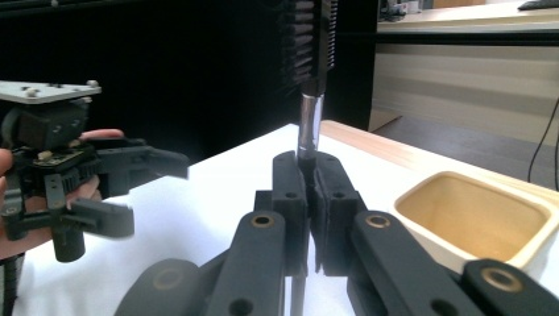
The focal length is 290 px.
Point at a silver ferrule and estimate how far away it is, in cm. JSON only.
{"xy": [311, 102], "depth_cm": 8.8}
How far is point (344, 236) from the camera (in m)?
0.08
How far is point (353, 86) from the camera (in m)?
1.26
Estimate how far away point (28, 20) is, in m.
0.76
